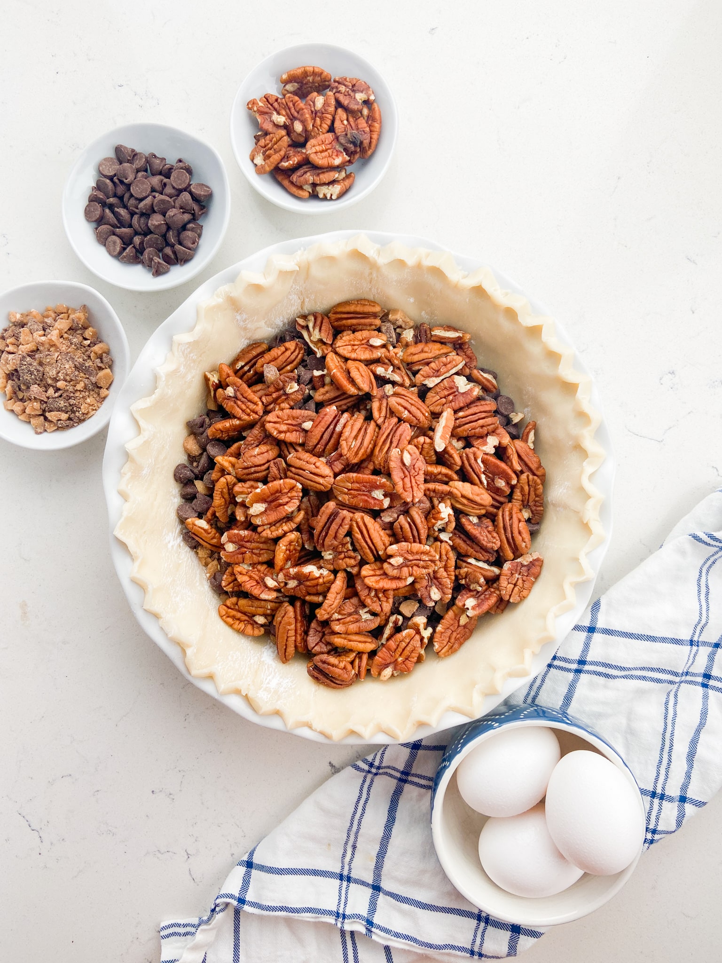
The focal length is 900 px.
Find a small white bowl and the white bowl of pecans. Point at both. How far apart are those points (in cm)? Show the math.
Small white bowl: at (470, 824), depth ≈ 48.1 cm
White bowl of pecans: at (313, 128), depth ≈ 49.1 cm
Difference in the image plane ≈ 38.7 cm
Depth difference = 49.1 − 48.1 = 1.0 cm
Straight-line distance = √(difference in the image plane² + depth difference²) = √(38.7² + 1.0²) = 38.7 cm
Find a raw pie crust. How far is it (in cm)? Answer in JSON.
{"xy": [516, 374], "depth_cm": 46.3}
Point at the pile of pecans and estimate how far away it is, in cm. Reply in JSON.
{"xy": [362, 493], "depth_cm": 43.8}
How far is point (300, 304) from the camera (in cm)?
46.4
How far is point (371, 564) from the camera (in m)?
0.441
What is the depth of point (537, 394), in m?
0.457
